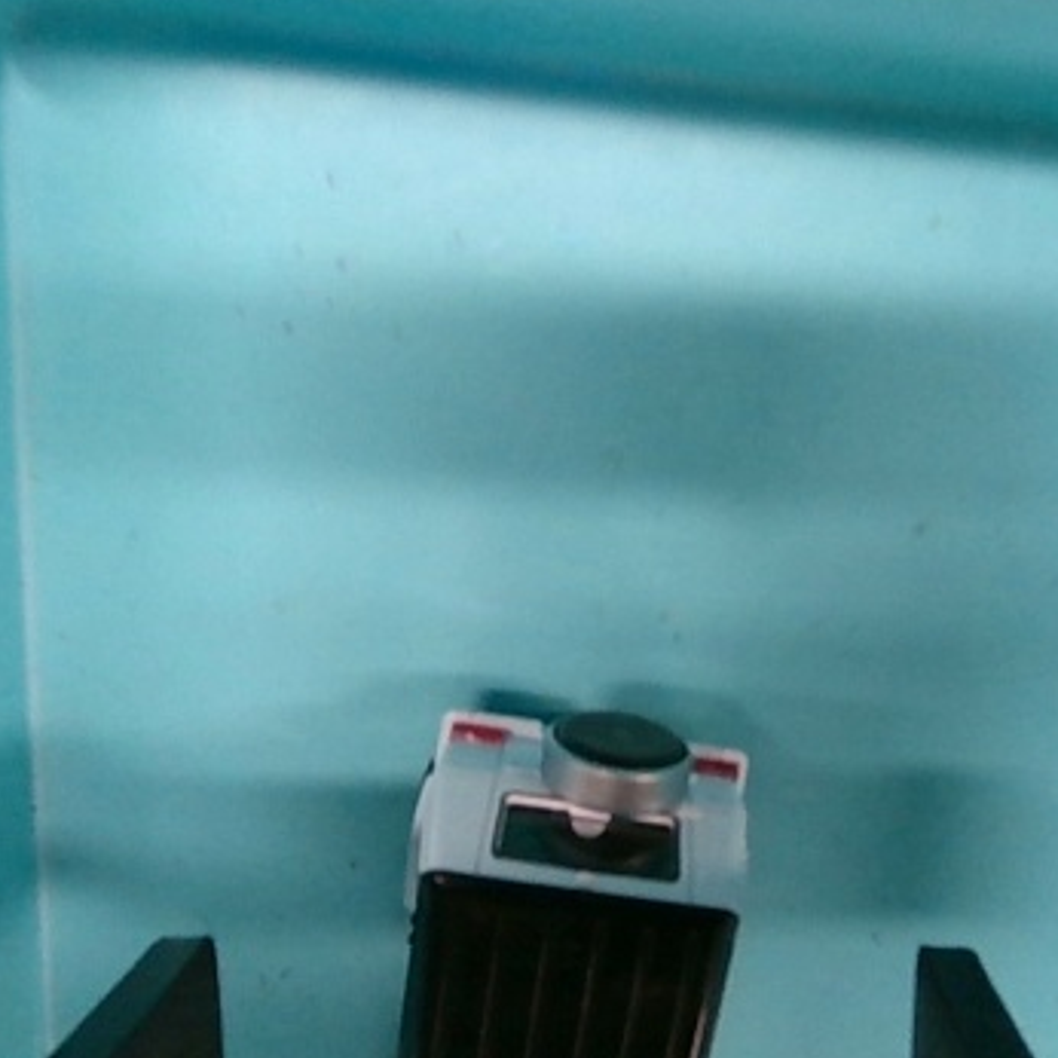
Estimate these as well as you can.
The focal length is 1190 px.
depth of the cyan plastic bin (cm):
19
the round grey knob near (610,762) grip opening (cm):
2
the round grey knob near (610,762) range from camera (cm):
17
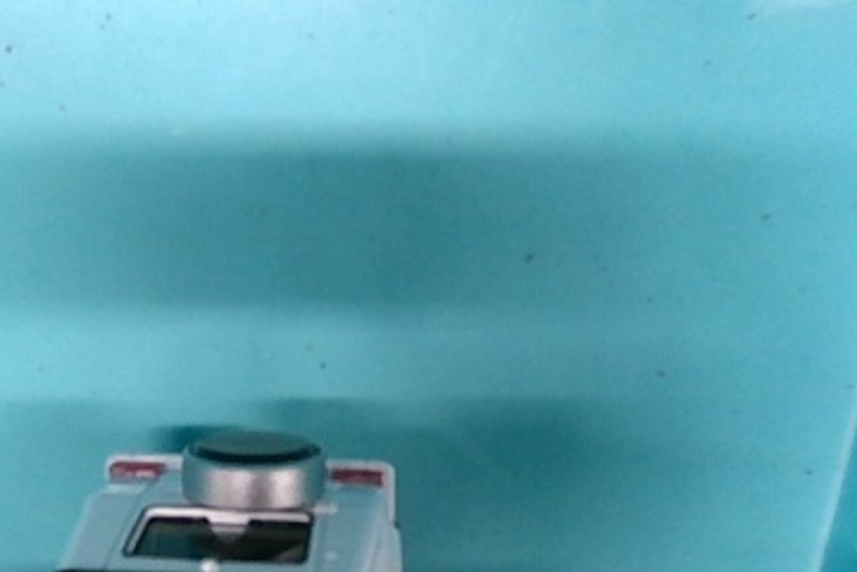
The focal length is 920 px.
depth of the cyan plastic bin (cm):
17
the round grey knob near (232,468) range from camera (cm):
14
